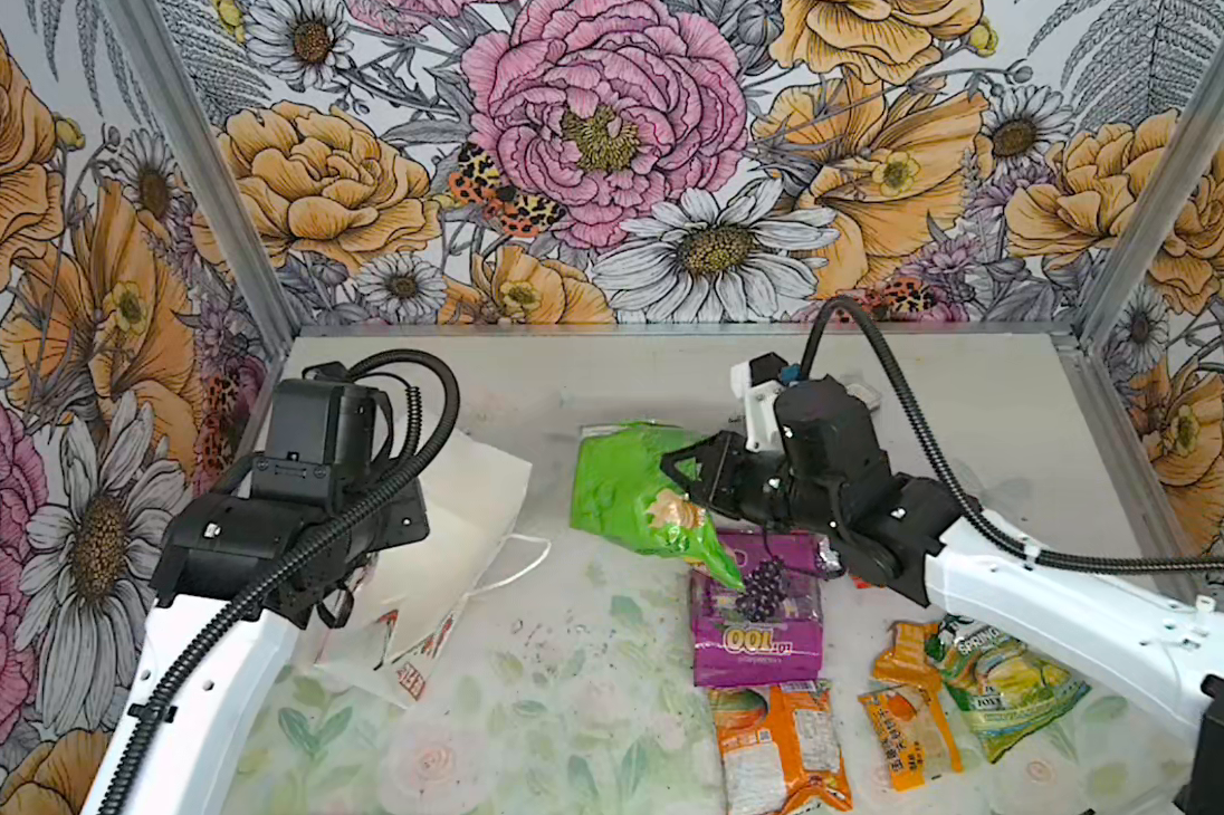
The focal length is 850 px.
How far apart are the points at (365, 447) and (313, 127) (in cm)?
62.4
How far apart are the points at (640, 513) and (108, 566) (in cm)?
55.2
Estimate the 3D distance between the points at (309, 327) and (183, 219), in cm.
26.5
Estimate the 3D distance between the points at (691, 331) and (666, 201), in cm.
23.2
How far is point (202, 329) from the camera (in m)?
1.051
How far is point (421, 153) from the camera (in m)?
1.034
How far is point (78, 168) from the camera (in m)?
0.828
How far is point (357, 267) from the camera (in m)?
1.180
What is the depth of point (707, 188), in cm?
108.9
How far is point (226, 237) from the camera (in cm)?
108.4
